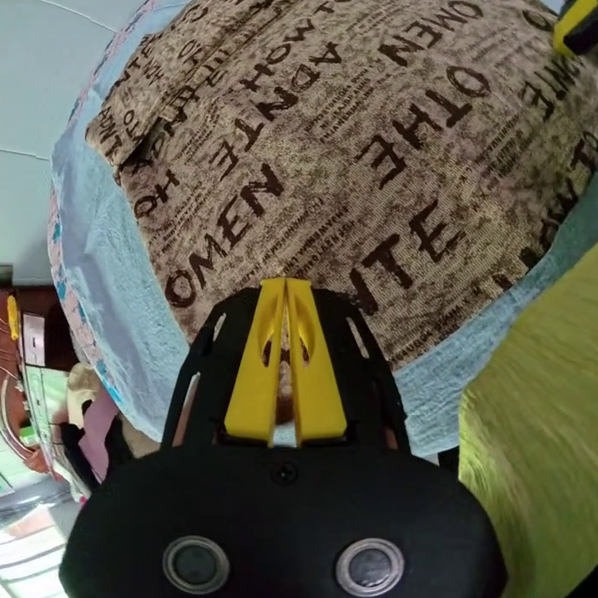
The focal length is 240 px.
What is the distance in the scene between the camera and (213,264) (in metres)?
0.273

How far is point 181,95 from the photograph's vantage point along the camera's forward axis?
0.859 feet

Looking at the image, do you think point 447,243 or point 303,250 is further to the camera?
point 303,250

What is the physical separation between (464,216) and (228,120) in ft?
0.960

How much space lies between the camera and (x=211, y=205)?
27.0cm

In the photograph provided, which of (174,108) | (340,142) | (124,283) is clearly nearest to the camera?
(340,142)

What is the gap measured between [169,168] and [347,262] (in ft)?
0.961

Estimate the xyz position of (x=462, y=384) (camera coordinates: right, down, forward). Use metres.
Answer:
(0.155, 0.081, 0.192)

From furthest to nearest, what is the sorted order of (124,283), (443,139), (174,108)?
(124,283)
(174,108)
(443,139)

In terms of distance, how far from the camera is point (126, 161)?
1.004 ft

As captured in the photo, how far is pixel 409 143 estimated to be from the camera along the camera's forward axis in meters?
0.186

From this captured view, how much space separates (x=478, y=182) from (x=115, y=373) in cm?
61.1

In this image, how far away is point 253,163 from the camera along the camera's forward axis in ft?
0.806

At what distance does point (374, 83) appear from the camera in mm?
187

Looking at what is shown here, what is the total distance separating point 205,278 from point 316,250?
14.3 centimetres

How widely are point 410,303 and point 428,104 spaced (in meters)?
0.200

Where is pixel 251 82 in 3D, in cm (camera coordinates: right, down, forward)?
(-5.9, -28.8, 23.7)

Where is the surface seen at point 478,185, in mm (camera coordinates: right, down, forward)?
(161, -96, 165)

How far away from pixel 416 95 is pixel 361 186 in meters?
0.122

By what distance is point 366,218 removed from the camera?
21.1 centimetres

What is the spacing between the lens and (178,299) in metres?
0.292

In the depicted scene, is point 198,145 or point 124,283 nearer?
point 198,145

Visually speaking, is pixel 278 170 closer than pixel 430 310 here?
No
